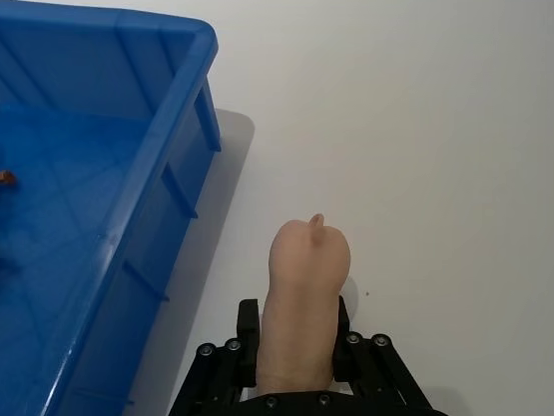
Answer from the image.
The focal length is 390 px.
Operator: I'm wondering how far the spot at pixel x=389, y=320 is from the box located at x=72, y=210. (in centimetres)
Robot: Around 18.2 cm
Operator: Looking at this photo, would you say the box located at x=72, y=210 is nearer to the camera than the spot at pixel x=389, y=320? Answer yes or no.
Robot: No
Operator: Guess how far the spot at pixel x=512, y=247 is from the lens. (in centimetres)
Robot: Around 20.1 cm
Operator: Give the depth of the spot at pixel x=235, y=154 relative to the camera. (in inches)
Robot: Around 9.6 in
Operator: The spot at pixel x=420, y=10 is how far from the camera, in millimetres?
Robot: Around 301 mm
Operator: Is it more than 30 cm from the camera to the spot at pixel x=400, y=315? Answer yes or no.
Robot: No
